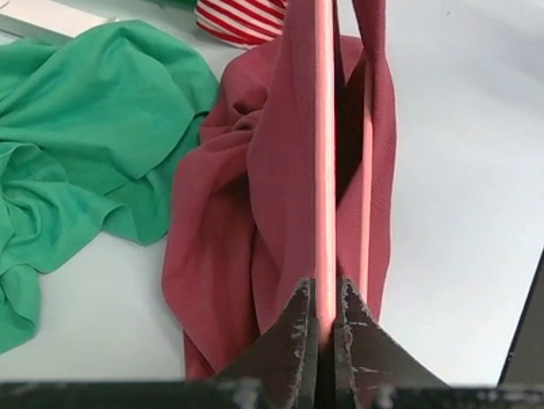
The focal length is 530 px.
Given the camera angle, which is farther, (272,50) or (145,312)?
(272,50)

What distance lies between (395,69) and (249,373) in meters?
0.437

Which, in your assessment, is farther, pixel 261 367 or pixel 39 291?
pixel 39 291

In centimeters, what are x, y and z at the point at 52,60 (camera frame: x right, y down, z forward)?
(-15.7, -10.4, 40.5)

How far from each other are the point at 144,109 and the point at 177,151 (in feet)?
0.131

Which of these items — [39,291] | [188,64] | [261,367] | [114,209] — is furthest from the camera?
[188,64]

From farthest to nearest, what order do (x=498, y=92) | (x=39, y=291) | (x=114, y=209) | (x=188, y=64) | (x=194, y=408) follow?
1. (x=498, y=92)
2. (x=188, y=64)
3. (x=114, y=209)
4. (x=39, y=291)
5. (x=194, y=408)

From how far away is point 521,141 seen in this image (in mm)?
454

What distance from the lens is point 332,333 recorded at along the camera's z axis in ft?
0.334

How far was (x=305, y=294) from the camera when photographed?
128 mm

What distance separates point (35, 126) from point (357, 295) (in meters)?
0.337

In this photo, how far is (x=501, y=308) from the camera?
0.386 meters

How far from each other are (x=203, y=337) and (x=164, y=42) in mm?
231

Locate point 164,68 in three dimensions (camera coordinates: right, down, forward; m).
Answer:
(-0.080, -0.103, 0.417)

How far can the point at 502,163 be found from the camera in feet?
1.452

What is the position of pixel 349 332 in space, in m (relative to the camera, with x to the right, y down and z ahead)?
(0.015, 0.025, 0.100)

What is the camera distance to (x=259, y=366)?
0.281ft

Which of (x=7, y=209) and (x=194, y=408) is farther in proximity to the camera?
(x=7, y=209)

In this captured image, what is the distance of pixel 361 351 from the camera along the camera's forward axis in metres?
0.090

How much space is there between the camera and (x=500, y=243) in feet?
1.344

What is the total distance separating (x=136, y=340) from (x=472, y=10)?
437 mm

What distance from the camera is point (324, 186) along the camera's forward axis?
0.088 m

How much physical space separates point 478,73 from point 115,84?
12.55 inches
